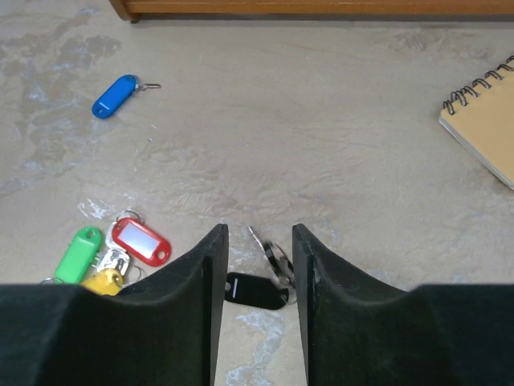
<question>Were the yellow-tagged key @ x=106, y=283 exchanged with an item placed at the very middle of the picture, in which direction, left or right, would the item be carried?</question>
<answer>left</answer>
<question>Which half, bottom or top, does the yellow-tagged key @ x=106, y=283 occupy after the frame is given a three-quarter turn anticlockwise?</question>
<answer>top</answer>
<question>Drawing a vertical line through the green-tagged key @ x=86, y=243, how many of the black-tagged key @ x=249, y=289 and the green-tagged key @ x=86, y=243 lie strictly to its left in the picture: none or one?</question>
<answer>none</answer>
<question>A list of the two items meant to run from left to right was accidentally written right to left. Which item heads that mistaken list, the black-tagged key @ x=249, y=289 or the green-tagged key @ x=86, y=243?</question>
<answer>the black-tagged key</answer>
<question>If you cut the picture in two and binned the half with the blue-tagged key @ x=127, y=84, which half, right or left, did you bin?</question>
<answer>left</answer>
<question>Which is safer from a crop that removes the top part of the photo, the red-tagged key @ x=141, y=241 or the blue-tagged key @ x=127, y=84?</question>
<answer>the red-tagged key</answer>
